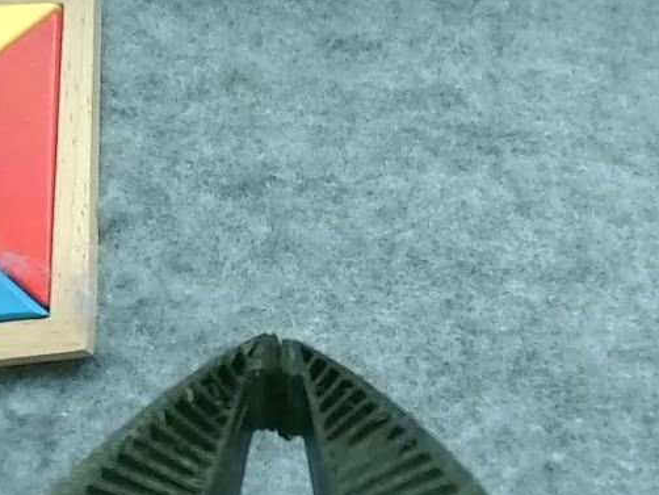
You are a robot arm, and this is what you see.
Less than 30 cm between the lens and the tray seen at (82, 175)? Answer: Yes.
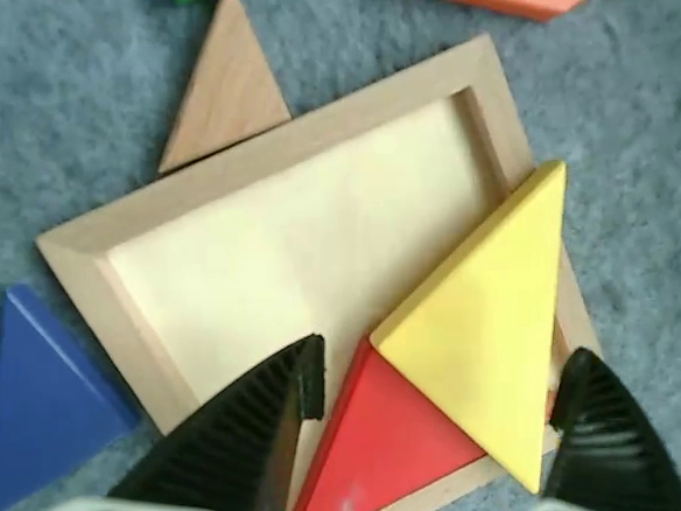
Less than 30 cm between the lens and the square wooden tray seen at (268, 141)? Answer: Yes.
